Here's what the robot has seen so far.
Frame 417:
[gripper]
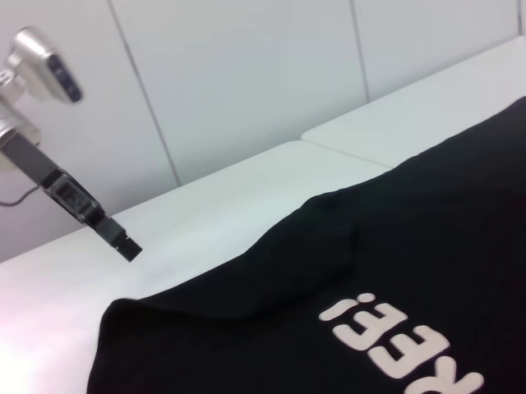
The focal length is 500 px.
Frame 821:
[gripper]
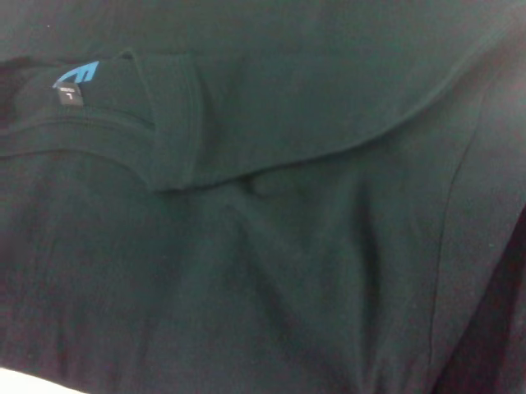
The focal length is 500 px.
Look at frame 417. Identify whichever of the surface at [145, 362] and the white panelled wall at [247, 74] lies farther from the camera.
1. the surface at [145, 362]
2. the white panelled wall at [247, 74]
2. the white panelled wall at [247, 74]
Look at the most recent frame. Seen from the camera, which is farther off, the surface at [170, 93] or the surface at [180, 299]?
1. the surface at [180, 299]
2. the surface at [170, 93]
2. the surface at [170, 93]
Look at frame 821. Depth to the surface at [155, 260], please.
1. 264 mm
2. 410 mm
1. 264 mm
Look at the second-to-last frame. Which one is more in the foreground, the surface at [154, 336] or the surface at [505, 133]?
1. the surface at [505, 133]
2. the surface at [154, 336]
2. the surface at [154, 336]
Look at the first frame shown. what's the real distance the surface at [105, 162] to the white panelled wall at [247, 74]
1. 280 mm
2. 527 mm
1. 280 mm
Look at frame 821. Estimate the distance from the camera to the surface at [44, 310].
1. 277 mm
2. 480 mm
1. 277 mm
